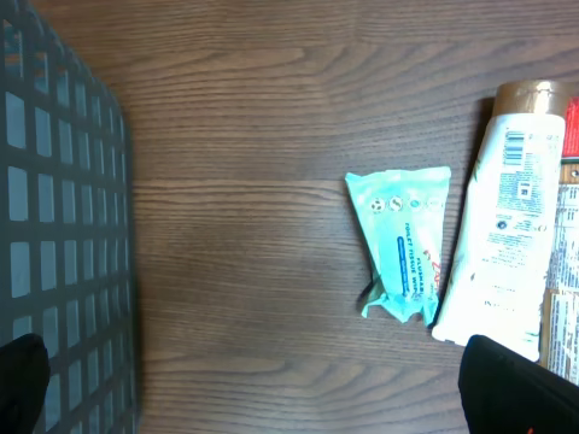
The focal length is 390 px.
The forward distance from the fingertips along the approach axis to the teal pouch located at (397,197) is 22.0 cm.
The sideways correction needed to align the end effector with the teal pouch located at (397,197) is 12.1 cm to the right.
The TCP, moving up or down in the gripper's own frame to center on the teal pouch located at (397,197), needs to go 5.1 cm down.
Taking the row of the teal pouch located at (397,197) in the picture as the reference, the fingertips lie below it.
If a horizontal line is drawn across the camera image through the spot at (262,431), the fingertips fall above it.
